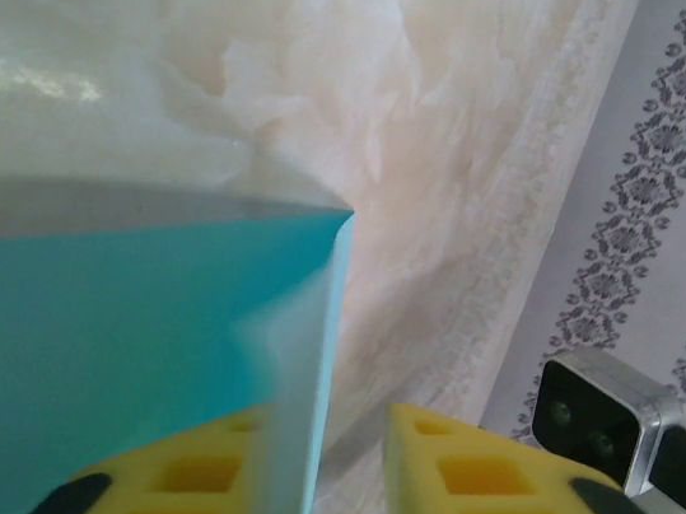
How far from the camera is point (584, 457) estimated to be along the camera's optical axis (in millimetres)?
185

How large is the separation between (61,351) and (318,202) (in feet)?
0.223

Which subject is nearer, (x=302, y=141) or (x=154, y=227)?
(x=154, y=227)

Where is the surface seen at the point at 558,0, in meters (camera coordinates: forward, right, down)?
(0.241, 0.105, -0.125)

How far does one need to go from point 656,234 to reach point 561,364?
452mm

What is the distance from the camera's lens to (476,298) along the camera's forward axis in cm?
33.4

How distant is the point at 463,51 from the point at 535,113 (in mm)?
137

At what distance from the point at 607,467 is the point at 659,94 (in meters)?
0.495

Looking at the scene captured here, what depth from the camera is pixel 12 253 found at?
6.4cm

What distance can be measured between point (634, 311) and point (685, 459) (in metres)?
0.465

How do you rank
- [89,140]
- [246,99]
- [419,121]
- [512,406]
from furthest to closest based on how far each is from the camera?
[512,406] → [419,121] → [246,99] → [89,140]

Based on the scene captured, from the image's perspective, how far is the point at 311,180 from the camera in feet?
0.385

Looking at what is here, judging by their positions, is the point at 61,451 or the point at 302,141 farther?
the point at 302,141

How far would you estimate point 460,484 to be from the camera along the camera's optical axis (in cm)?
7.4

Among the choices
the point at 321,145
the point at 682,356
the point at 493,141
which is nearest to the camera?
the point at 321,145

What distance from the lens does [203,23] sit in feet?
0.250

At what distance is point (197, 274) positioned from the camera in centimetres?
9.3

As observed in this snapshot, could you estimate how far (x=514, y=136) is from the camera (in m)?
0.265

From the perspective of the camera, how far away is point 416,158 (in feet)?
0.543

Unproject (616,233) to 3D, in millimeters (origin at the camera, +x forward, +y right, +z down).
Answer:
(568, 310, -27)

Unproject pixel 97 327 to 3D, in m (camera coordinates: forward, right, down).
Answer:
(0.078, -0.039, 0.011)

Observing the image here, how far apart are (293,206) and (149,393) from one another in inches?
1.97
